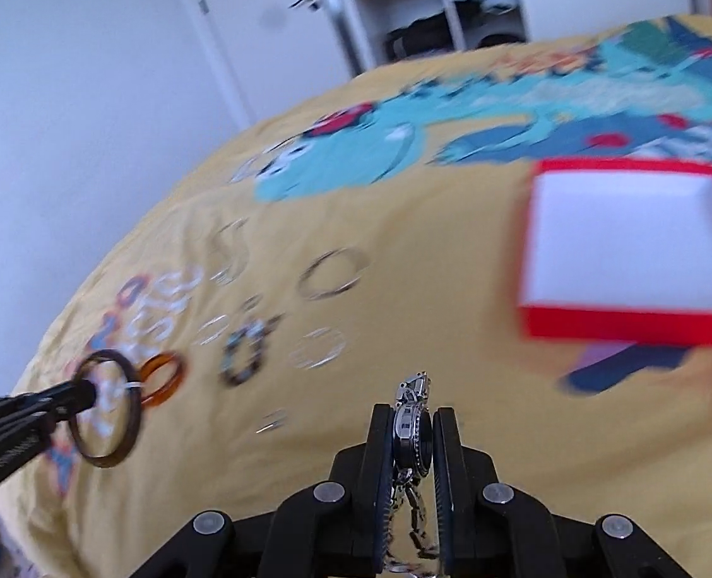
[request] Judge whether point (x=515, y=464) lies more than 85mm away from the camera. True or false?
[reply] True.
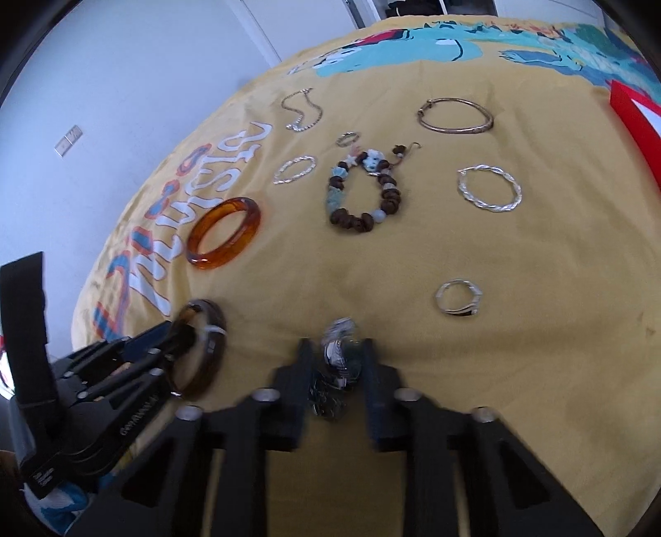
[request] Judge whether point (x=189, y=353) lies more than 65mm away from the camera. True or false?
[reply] True.
